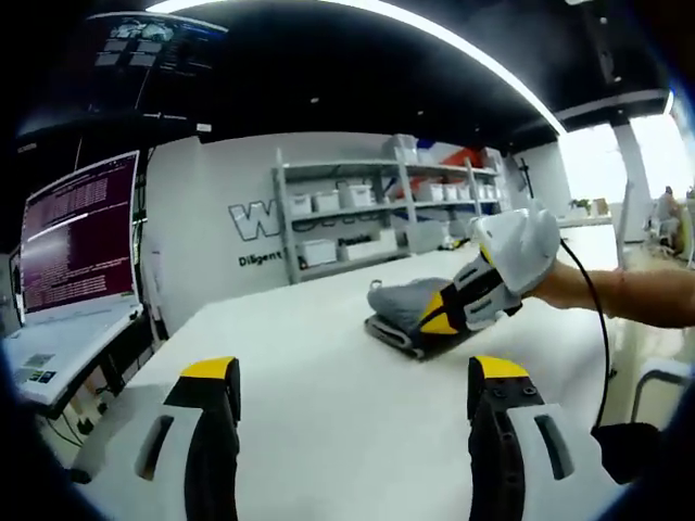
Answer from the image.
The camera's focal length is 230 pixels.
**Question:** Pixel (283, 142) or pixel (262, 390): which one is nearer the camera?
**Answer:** pixel (262, 390)

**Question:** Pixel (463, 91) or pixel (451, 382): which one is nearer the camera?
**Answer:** pixel (451, 382)

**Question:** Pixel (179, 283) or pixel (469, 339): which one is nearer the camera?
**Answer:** pixel (469, 339)

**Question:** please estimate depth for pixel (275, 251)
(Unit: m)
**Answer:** 2.69 meters

